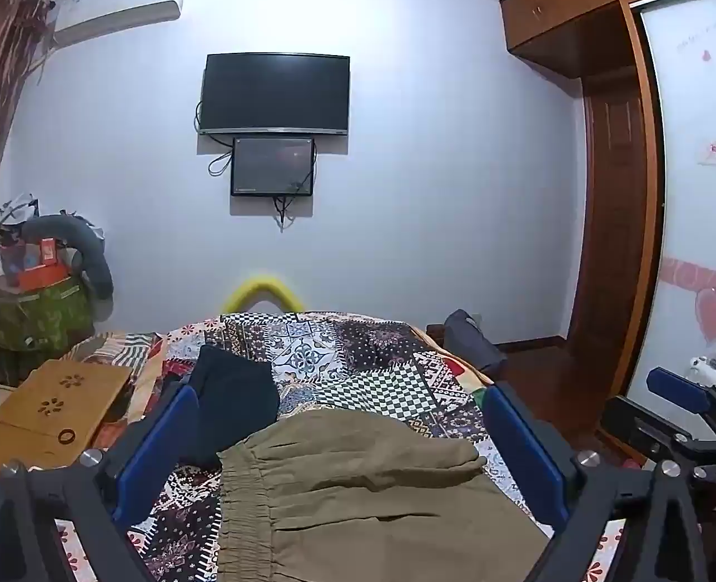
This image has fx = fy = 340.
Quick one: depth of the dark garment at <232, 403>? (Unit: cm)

64.0 cm from the camera.

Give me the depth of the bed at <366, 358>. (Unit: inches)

About 35.7 in from the camera.

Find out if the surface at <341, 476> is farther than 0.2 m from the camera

yes

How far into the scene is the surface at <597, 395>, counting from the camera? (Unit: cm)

It's 164.9 cm away.

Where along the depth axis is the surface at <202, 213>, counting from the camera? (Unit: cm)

Its depth is about 157.3 cm.

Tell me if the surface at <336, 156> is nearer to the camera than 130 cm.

no

